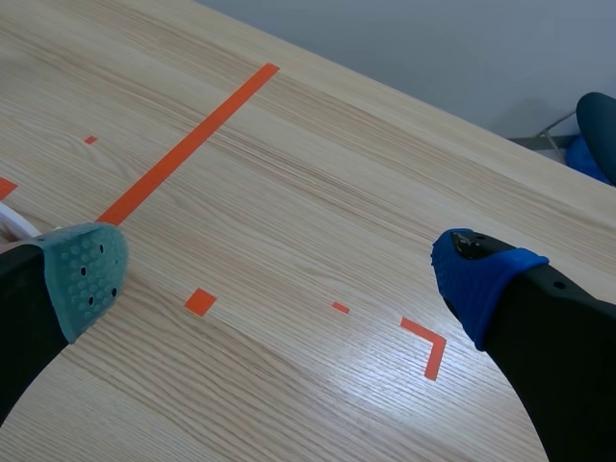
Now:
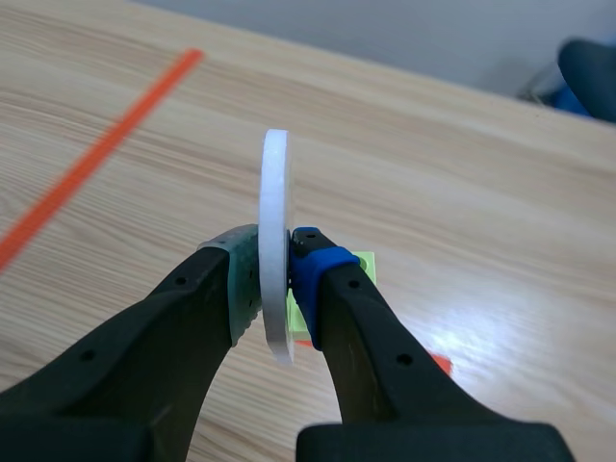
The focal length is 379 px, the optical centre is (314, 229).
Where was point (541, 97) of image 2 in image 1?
[555, 140]
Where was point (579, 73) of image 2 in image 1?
[593, 125]
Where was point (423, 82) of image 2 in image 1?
[454, 121]
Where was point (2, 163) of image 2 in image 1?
[120, 137]
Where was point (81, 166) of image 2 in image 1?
[180, 149]
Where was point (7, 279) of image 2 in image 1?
[127, 228]
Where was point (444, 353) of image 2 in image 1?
[442, 334]
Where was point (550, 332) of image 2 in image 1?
hidden
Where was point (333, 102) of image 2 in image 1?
[379, 127]
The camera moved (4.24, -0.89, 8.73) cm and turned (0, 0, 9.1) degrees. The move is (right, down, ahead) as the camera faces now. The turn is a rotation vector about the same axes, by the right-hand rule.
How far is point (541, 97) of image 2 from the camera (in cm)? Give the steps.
Same point in image 1: (555, 140)
Lens distortion: small
With the camera's turn undone = (555, 140) rotated by (0, 0, -9.1) degrees = (538, 103)
Shift in y = 103 - 97 = 6 px, too small to triangulate
Estimated depth ≈ 152.6 cm
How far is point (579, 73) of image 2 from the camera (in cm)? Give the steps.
Same point in image 1: (593, 125)
Lens distortion: too large to triangulate
Estimated depth ≈ 110.7 cm
